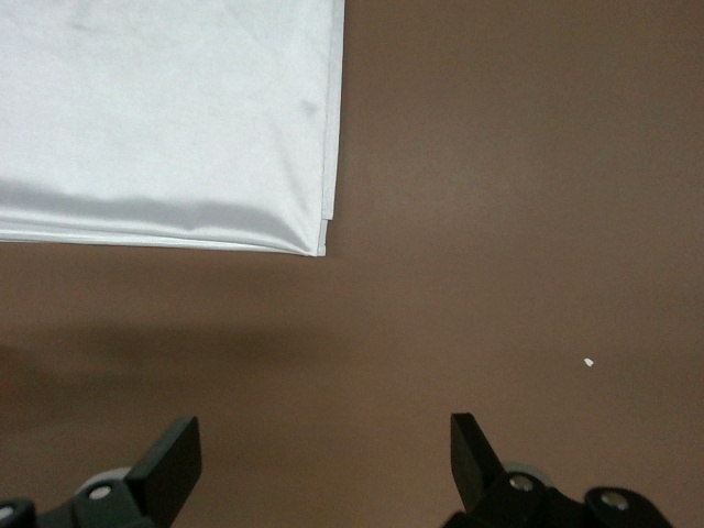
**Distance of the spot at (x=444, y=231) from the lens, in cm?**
45.1 centimeters from the camera.

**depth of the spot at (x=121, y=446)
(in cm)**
46.5 centimeters or so.

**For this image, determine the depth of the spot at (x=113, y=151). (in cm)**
The camera is 43.0 centimeters from the spot at (x=113, y=151).

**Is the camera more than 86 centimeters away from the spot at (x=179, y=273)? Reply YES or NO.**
NO

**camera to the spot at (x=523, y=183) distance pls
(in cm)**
Roughly 44.8 centimeters from the viewpoint.

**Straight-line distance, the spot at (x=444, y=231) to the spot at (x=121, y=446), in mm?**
Straight line: 424 millimeters.

